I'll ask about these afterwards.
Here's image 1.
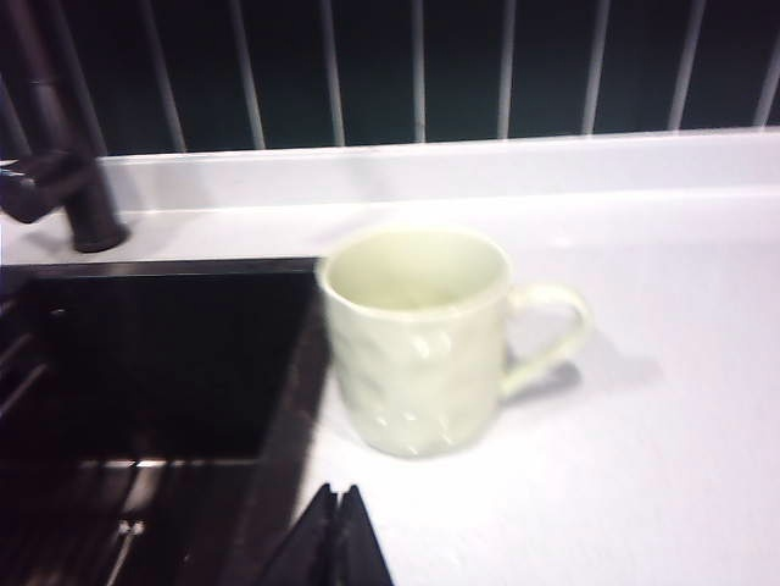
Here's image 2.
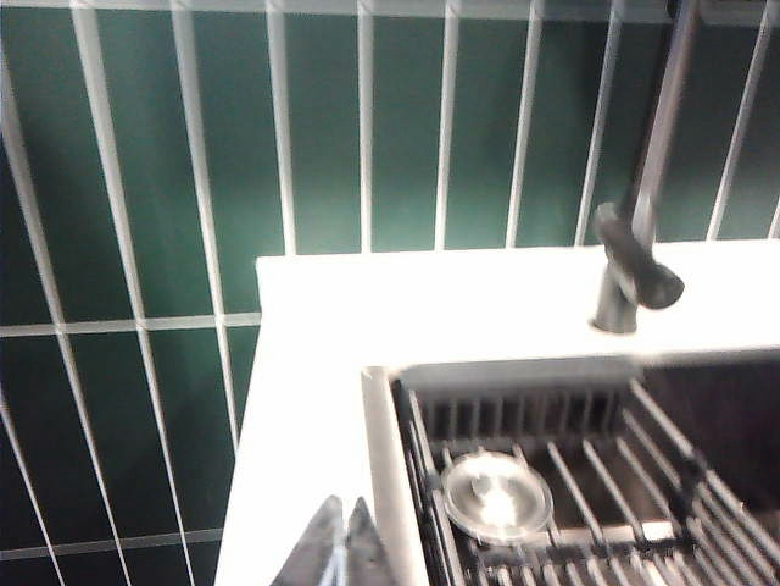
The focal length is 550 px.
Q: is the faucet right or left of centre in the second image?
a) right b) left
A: a) right
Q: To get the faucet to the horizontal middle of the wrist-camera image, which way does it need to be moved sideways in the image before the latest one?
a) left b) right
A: b) right
